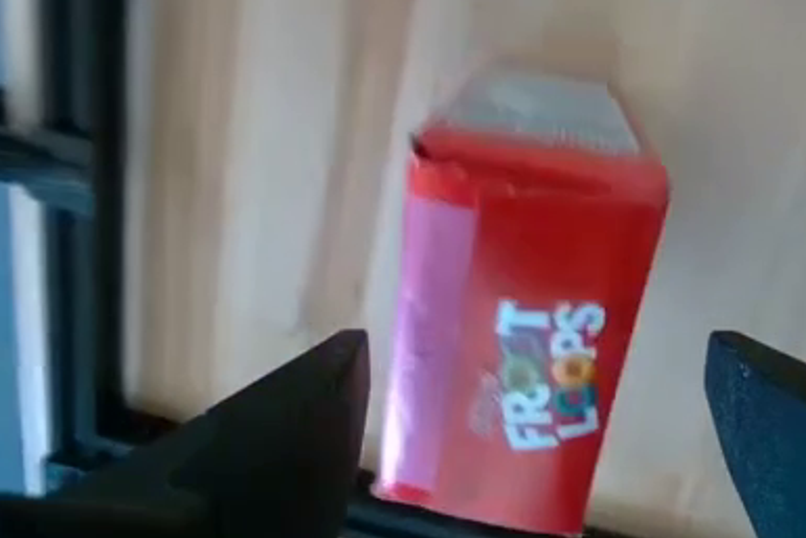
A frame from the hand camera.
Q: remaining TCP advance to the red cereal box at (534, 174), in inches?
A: 0.2 in.
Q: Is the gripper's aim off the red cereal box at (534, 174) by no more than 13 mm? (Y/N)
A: N.
